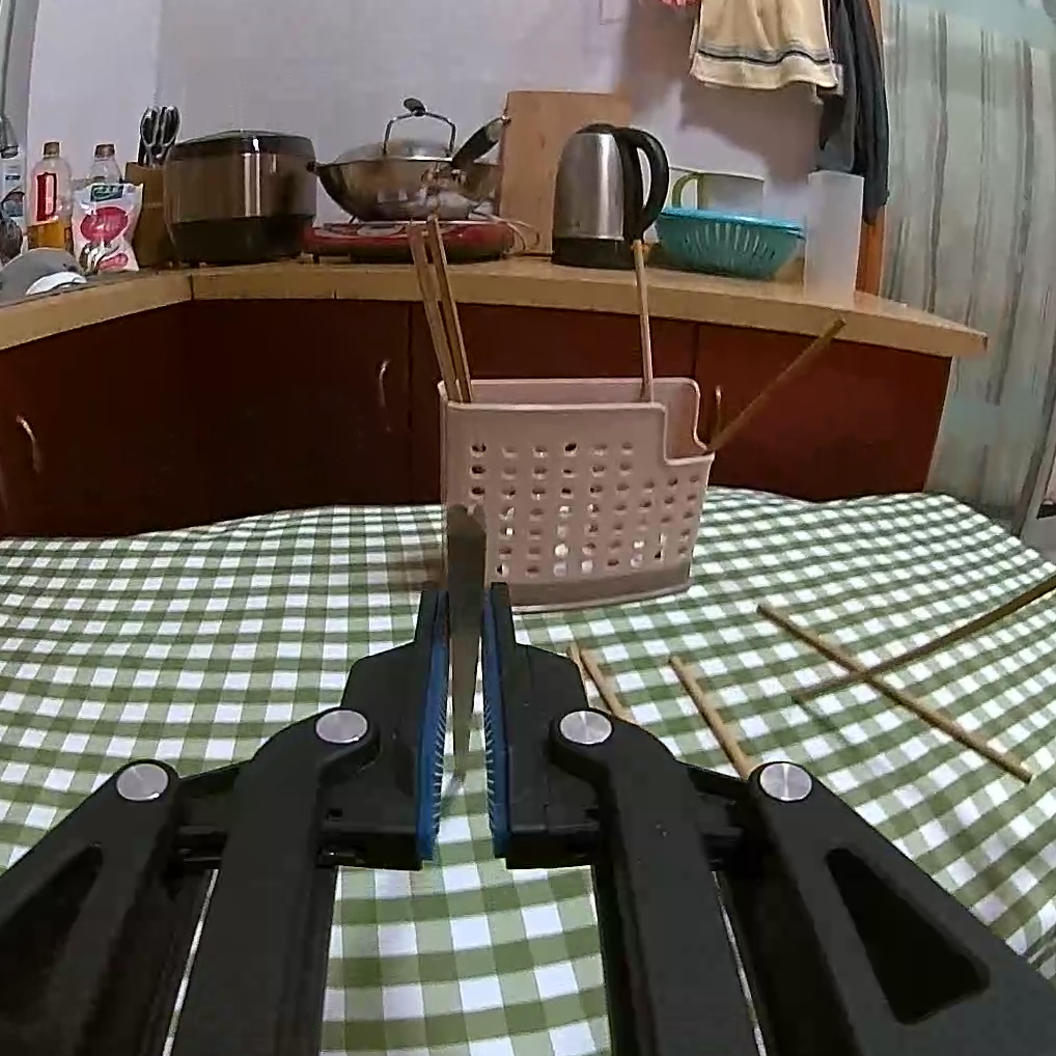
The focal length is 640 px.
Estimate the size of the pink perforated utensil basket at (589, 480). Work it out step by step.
Physical size: about 15.6 cm
Edge pixels: (575, 380), (576, 605)
Size in the image = sqrt((576 - 575)^2 + (605 - 380)^2) = 225 px
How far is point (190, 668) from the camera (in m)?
0.348
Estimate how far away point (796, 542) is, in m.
0.514
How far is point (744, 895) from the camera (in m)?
0.054
